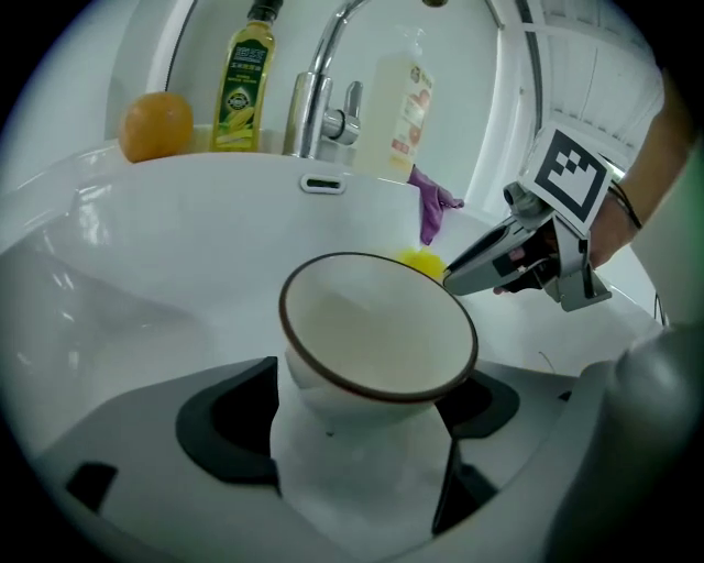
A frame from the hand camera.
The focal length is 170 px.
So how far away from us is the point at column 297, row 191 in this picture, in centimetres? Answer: Around 15.2 cm.
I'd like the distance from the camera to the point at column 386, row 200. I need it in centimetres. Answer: Depth: 23.6 cm.
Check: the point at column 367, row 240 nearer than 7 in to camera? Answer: nope
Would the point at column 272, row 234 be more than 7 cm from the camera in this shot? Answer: yep
